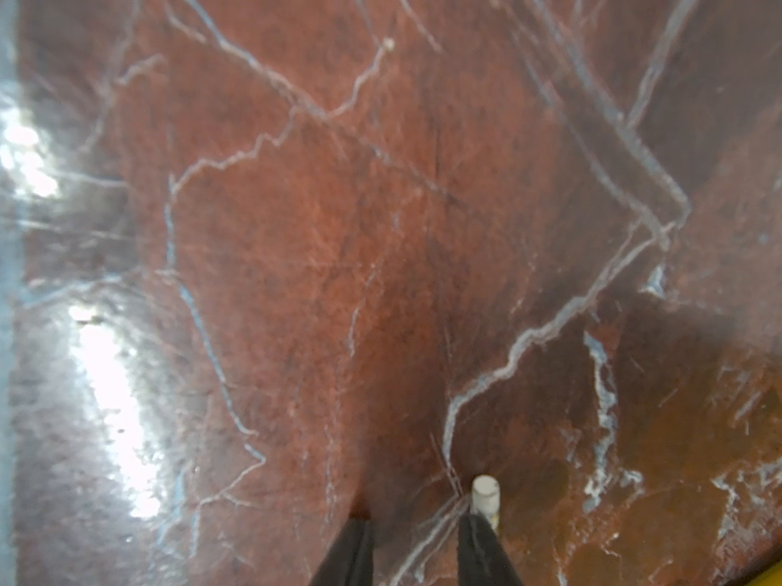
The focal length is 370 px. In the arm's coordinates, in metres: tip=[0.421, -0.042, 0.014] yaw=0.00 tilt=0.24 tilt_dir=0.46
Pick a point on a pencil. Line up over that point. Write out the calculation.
Pencil: pixel (484, 493)
Where the gripper would land: (412, 522)
Gap right in the image ≈ 0.019 m
Gap up in the image ≈ 0.007 m
Image right, in the arm's axes = (cos(yaw), sin(yaw)) = (cos(0.00), sin(0.00)) = (1.000, 0.000)
Image up, in the arm's axes = (-sin(yaw), cos(yaw)) = (0.000, 1.000)
Move = gap right × image right + gap up × image up = 0.019 × (1.000, 0.000) + 0.007 × (0.000, 1.000) = (0.019, 0.007) m
New position = tip + move = (0.421, -0.042) + (0.019, 0.007) = (0.440, -0.035) m
Distance to move = √(0.019² + 0.007²) = 0.02025 m
Already lined up (within 0.02 m)? 0.02025 ≥ 0.02, so no
